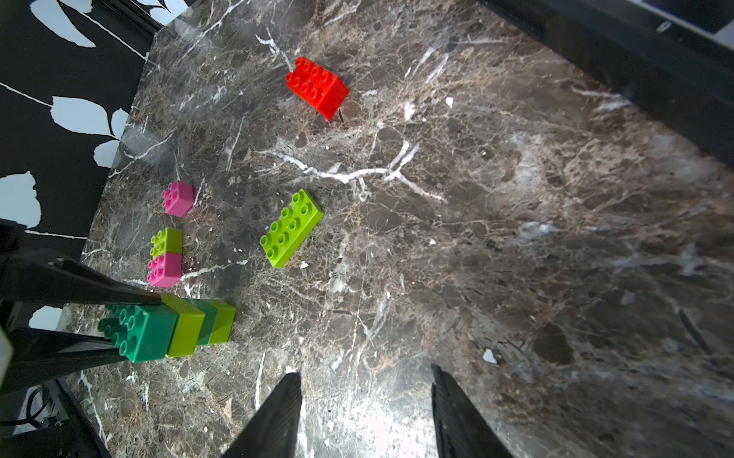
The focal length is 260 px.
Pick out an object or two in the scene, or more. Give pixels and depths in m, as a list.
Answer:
- green block (170, 329): 0.192 m
- orange-red brick (316, 87): 0.235 m
- long lime brick (291, 228): 0.222 m
- pink brick (178, 198): 0.331 m

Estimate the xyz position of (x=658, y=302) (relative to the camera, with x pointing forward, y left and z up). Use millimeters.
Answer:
(113, -129, -27)

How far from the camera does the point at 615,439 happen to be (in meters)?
0.110

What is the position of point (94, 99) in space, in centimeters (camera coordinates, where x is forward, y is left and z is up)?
(57.6, 60.4, 28.6)

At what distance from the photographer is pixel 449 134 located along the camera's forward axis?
0.591 ft

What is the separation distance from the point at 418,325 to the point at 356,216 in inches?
3.53

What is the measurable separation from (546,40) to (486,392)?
0.643 ft

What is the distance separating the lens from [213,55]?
0.419 metres

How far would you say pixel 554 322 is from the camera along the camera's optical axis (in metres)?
0.129

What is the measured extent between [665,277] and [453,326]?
0.095 m

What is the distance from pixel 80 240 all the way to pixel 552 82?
0.857 meters

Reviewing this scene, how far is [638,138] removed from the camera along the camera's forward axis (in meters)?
0.128

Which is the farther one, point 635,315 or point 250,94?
point 250,94

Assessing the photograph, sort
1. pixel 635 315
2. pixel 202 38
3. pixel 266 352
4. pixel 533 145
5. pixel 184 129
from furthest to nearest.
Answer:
pixel 202 38 > pixel 184 129 > pixel 266 352 > pixel 533 145 > pixel 635 315

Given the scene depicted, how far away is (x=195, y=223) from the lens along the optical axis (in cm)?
33.1

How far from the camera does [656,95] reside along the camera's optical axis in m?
0.118

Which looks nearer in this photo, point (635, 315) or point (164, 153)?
point (635, 315)

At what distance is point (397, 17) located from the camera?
0.230m
